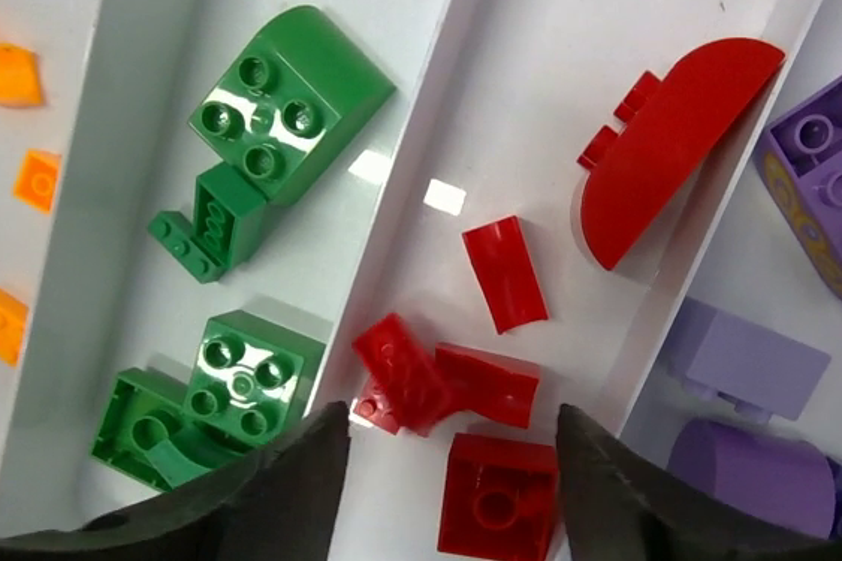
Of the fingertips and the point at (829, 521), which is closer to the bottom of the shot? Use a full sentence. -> The point at (829, 521) is closer to the bottom edge than the fingertips.
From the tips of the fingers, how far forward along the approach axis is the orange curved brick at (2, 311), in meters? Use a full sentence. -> Depth-wise, along the approach, the orange curved brick at (2, 311) lies in front of the fingers by 0.05 meters.
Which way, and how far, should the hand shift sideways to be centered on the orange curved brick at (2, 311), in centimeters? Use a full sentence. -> The left/right displacement of the orange curved brick at (2, 311) relative to the tool tip is 15 centimeters left.
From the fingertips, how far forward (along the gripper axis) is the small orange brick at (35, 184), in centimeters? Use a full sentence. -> The forward distance from the fingertips along the tool axis to the small orange brick at (35, 184) is 7 centimeters.
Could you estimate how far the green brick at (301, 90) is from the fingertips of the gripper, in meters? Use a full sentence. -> The gap between the jaw tips and the green brick at (301, 90) is about 0.10 meters.
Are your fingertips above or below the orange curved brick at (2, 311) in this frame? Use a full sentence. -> In the frame, the fingertips are below the orange curved brick at (2, 311).
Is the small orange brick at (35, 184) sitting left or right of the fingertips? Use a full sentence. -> Compared with the jaws, the small orange brick at (35, 184) is off to the left.
